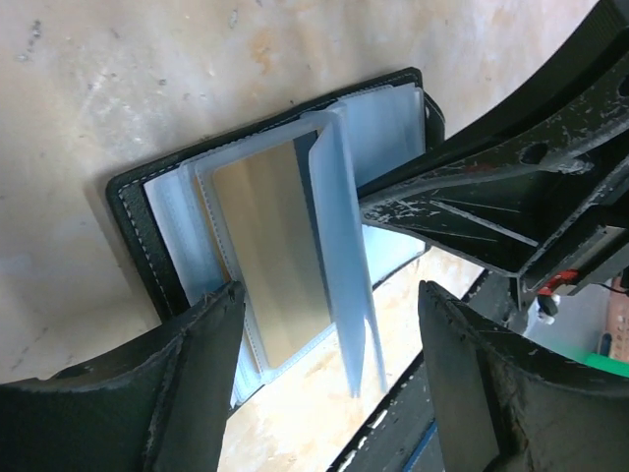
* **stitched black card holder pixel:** (135,236)
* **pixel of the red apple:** Not in the image
